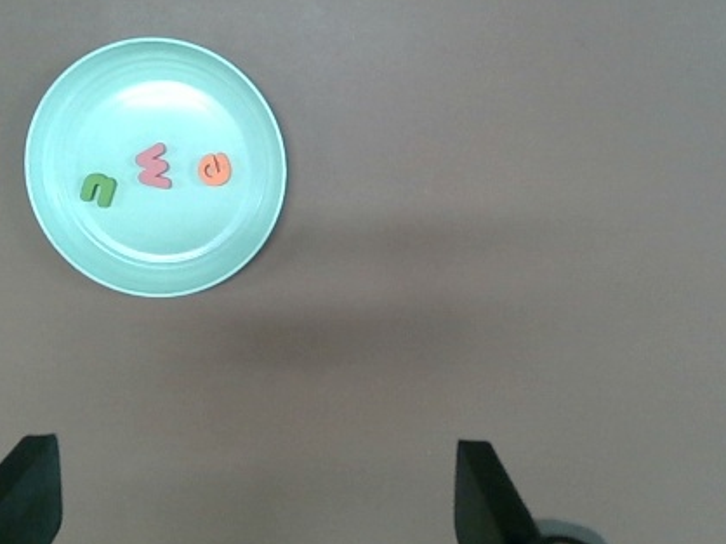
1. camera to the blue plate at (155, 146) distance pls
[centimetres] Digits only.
52.8
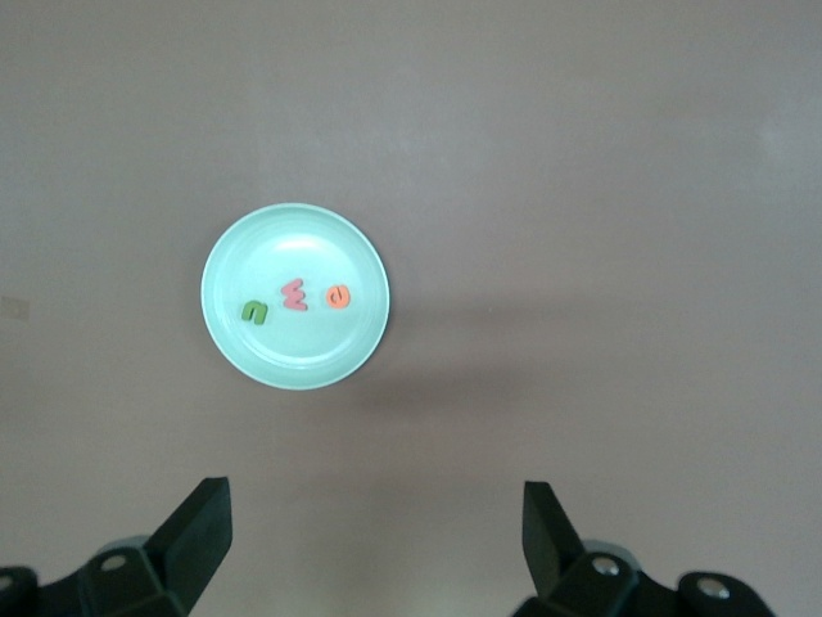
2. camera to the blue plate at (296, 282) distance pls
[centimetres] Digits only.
54.1
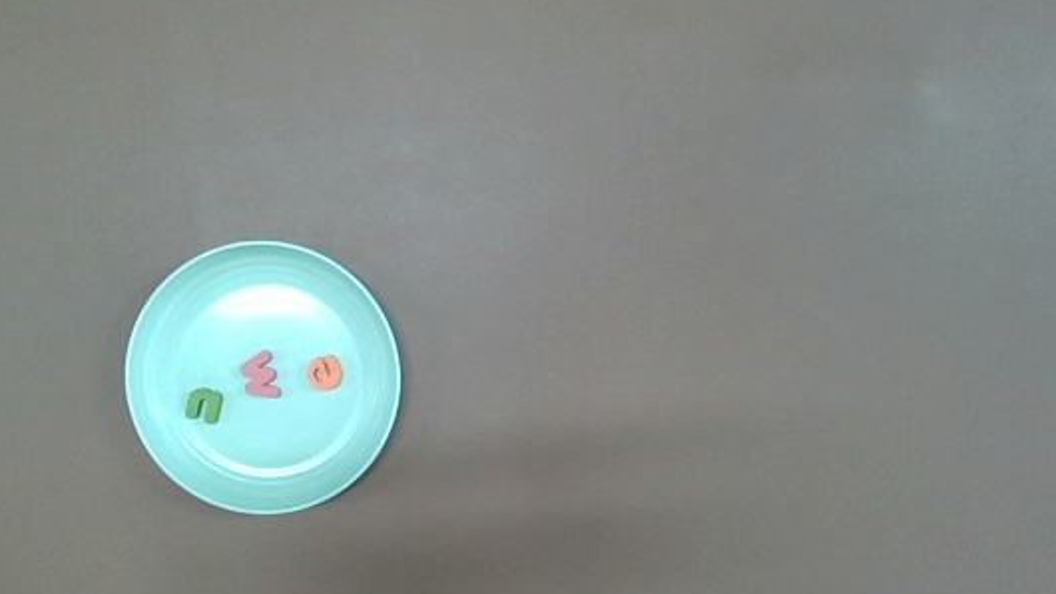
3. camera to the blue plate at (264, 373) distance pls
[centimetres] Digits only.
57.5
